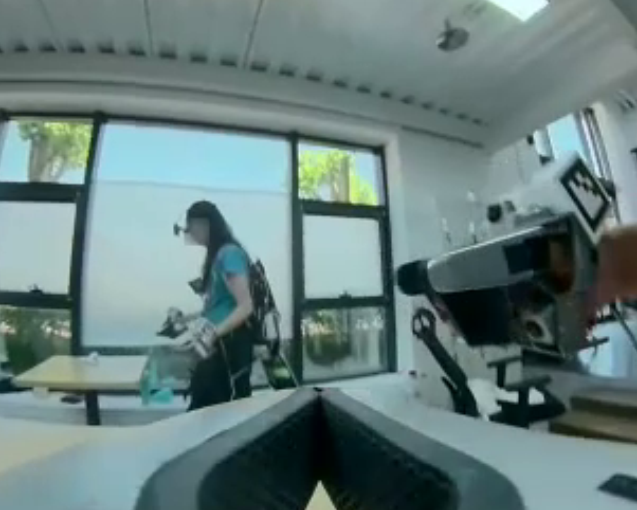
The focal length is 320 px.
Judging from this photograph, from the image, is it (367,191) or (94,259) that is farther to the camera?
(367,191)

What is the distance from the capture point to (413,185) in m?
2.913

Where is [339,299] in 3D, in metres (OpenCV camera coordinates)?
(0.188, 0.396, 2.820)

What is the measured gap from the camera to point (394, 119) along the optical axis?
280.1cm

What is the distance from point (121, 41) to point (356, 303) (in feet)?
9.366

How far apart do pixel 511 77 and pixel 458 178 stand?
1.126m

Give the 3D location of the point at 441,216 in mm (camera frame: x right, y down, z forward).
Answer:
(942, -287, 2356)

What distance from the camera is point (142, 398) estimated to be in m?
1.961

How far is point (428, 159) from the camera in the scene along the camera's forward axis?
118.74 inches

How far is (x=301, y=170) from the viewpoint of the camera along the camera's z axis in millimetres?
2846

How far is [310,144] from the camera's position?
2903 mm

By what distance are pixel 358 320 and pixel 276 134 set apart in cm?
186.5

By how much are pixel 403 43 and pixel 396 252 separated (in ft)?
5.937

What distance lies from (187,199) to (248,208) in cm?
51.6

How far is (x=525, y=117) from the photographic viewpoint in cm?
277.4

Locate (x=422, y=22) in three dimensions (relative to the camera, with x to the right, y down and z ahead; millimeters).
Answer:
(724, -1594, 1836)

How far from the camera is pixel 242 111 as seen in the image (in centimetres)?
241.2

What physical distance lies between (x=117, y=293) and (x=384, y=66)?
9.127 ft

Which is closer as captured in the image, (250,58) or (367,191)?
(250,58)

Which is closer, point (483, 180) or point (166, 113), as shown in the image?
point (166, 113)

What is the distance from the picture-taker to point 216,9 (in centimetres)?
166.6
